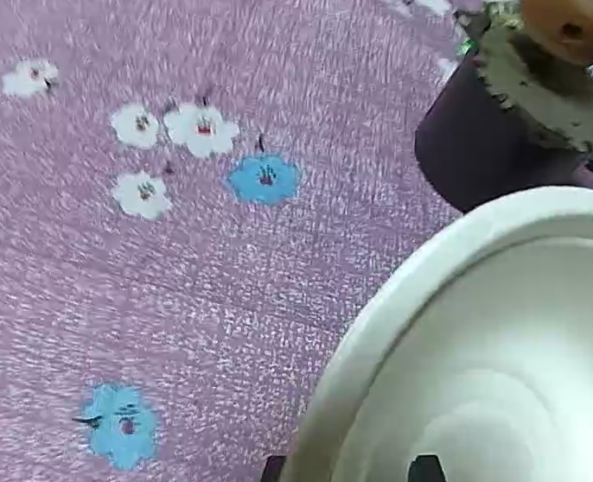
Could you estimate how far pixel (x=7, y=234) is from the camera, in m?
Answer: about 0.152 m
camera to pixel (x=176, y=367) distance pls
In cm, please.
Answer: about 14.7 cm
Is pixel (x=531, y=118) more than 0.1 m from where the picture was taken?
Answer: yes
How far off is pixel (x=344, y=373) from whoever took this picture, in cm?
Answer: about 8.5 cm
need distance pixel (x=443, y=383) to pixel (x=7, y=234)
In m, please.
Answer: about 0.138 m
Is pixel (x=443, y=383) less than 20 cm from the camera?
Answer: yes
